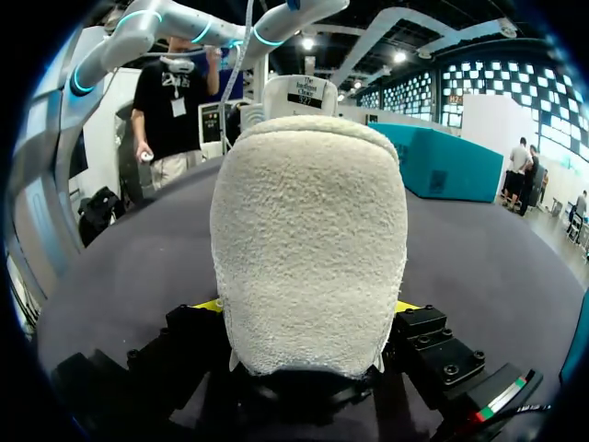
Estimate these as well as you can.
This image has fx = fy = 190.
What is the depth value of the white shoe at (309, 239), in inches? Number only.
2.0

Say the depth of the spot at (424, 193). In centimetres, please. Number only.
33.4

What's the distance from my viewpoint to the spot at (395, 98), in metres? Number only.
5.300

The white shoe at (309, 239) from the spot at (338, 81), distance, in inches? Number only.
294.7

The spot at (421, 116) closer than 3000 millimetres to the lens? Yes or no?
no

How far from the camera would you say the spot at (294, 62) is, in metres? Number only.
4.718

